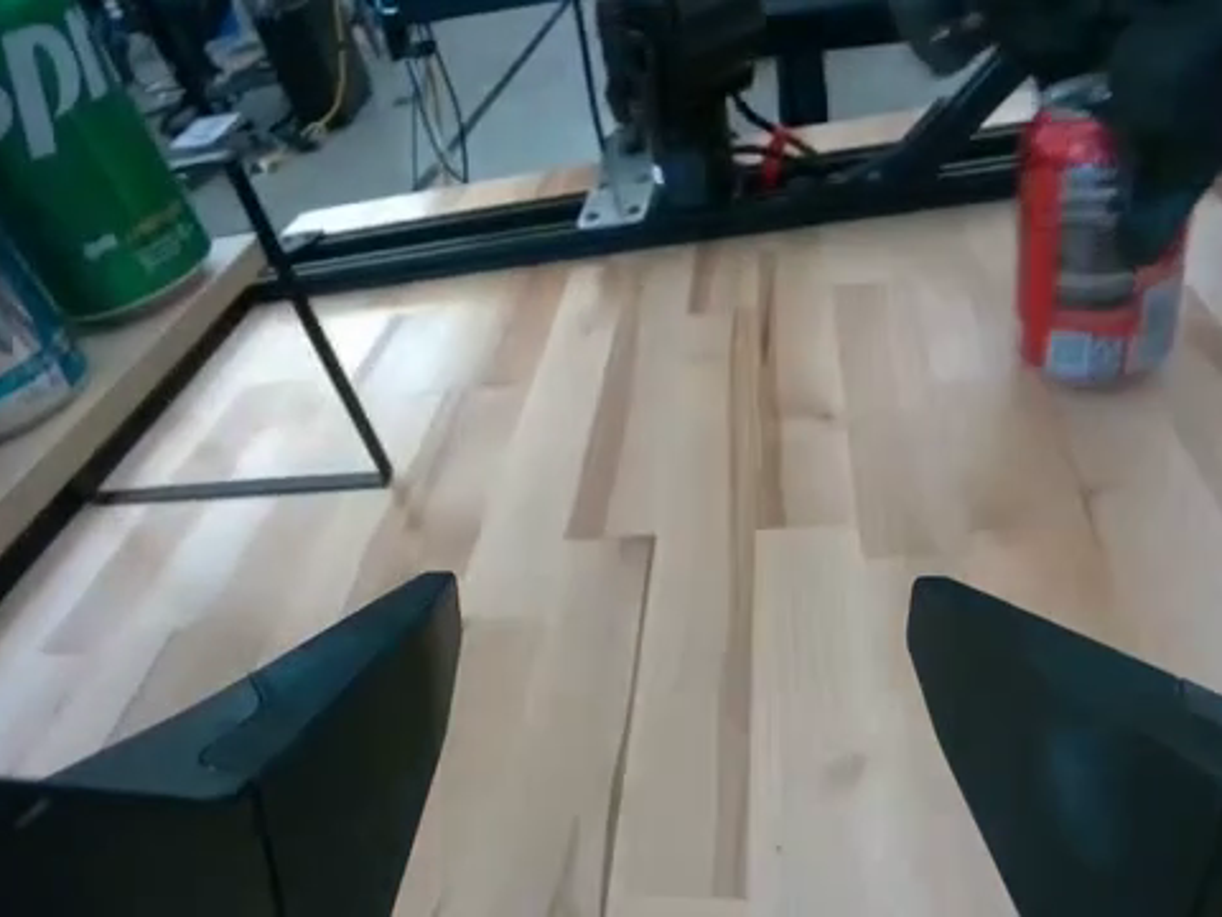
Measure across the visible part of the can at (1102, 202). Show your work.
Physical size ≈ 12.9 cm
Endpoints: (1102, 80), (1102, 383)
Size in the image = 383 − 80 = 303 px
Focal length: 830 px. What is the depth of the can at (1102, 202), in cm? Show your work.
Distance from the camera = focal length × physical size / size in the image = 830 × 12.9 / 303 = 35.3 cm
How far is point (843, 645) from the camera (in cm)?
30.7
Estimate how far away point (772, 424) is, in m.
0.413
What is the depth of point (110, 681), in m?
0.379
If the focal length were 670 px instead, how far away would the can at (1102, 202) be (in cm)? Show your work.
Distance from the camera = focal length × physical size / size in the image = 670 × 12.9 / 303 = 28.5 cm
